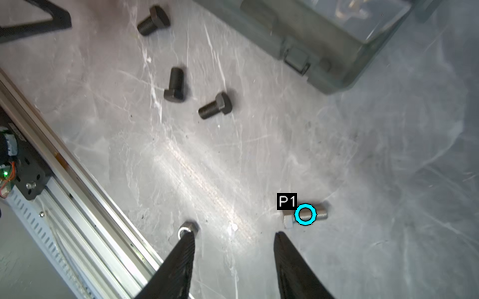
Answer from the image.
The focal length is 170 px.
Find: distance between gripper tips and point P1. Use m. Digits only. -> 0.131
